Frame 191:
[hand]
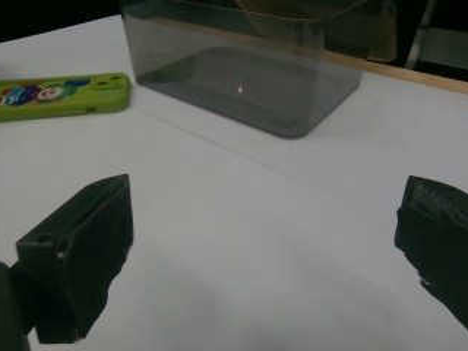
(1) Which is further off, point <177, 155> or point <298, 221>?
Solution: point <177, 155>
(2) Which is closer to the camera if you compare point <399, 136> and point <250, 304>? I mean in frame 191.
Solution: point <250, 304>
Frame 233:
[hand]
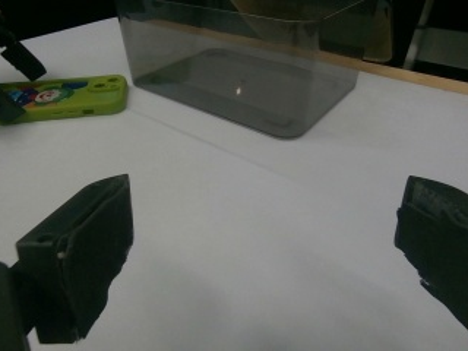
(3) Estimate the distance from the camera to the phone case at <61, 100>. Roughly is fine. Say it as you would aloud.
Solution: thirty-two centimetres
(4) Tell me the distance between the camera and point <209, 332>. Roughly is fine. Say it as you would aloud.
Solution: fifteen centimetres
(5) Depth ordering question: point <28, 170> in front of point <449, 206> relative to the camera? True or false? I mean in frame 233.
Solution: false
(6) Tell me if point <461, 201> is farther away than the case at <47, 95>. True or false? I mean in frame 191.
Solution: false
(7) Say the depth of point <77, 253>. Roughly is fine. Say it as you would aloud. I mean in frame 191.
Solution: six centimetres
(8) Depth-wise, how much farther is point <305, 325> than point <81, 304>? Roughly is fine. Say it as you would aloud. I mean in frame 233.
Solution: nine centimetres
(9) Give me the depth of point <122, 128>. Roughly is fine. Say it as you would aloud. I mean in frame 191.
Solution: thirty centimetres
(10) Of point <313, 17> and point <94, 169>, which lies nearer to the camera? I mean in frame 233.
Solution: point <94, 169>
